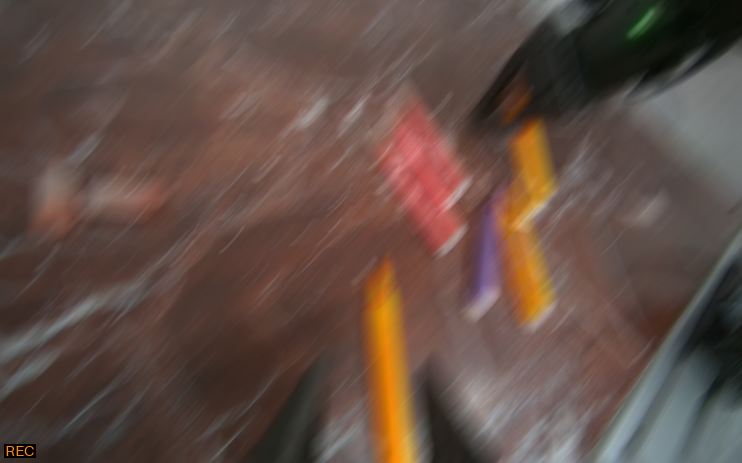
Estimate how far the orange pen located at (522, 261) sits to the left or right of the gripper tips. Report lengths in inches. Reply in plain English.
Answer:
Measured sideways from the fingers, the position of the orange pen located at (522, 261) is 5.3 in right.
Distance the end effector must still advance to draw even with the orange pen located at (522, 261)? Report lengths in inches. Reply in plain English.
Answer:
The orange pen located at (522, 261) lies ahead of the gripper tips, along the gripper axis, by 5.1 in.
